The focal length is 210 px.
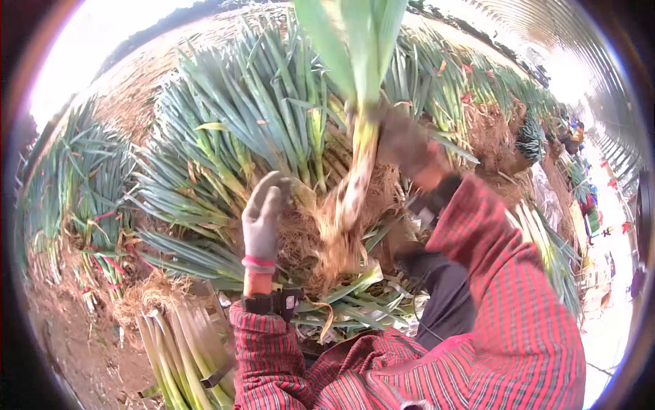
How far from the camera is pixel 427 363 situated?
0.822 feet

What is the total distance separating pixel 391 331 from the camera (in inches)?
21.35

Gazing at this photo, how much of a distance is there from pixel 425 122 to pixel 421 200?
82.7 cm

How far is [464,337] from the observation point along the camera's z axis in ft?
0.898

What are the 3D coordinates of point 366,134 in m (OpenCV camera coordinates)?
(0.045, -0.120, 0.282)

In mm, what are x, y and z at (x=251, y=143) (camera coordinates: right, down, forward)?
(-284, -255, 646)

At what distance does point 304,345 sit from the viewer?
73.7 cm

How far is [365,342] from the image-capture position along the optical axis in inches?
18.28

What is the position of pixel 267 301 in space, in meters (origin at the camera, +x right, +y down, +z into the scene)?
(-0.109, 0.136, 0.311)

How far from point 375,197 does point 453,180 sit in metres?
0.482

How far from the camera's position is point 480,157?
1110 millimetres

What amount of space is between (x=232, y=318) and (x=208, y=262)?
57.9 cm

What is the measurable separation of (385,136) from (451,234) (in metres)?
0.176

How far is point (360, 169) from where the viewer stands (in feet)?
1.046

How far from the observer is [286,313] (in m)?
0.332

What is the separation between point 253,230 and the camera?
0.308 meters

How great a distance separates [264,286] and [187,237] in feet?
2.174
